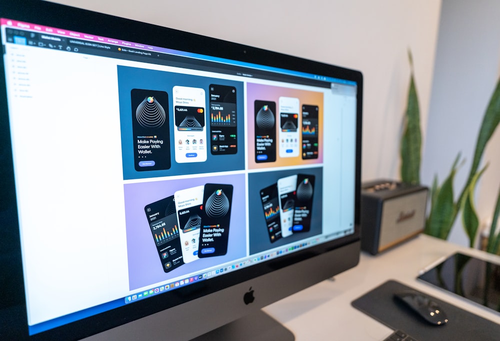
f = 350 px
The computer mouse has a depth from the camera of 56.0 centimetres.
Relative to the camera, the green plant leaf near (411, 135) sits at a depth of 103.6 centimetres.
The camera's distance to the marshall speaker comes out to 79.0 centimetres.
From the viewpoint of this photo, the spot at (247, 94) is 45.9 centimetres away.
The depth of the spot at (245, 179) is 46.5 centimetres.
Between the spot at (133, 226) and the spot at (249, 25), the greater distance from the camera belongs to the spot at (249, 25).
